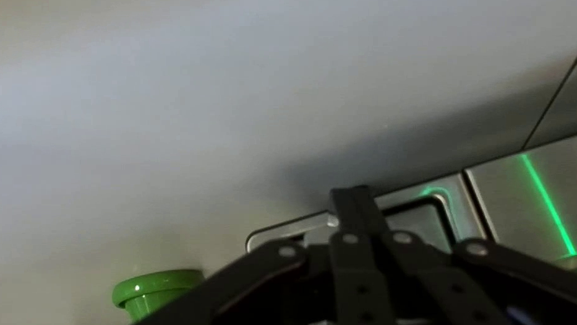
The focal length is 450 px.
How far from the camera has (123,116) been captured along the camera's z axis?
5.30 inches

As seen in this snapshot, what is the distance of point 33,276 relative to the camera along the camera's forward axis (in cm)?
27.0

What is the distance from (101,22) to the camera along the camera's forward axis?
99 millimetres

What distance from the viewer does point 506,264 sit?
115mm

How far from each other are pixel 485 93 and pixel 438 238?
0.190 feet

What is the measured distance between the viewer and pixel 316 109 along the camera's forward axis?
0.516 feet

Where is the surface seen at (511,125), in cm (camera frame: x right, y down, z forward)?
(10.3, -1.7, 21.5)

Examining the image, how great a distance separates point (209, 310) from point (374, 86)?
92 mm

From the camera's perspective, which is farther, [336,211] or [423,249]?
[336,211]

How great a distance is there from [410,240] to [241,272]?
0.160 ft

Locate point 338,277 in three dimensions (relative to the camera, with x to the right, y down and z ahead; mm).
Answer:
(11, 26, 103)

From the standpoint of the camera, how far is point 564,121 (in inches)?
8.92

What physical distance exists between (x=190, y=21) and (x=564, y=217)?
135mm

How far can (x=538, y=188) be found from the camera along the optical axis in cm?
15.9

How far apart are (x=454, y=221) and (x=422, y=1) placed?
0.272 feet

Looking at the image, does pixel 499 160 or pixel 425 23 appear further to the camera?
pixel 499 160

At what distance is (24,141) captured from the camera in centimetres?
13.4

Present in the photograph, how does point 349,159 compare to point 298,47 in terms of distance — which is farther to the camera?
point 349,159

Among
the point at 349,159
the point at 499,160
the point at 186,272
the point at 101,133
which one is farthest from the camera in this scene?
the point at 186,272

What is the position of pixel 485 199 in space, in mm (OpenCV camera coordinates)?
(70, 13, 164)

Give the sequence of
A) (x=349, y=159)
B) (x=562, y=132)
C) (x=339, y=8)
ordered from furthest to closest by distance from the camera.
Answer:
(x=562, y=132) → (x=349, y=159) → (x=339, y=8)

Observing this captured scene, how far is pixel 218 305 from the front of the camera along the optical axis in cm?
9.8

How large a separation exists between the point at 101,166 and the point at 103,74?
5.5cm
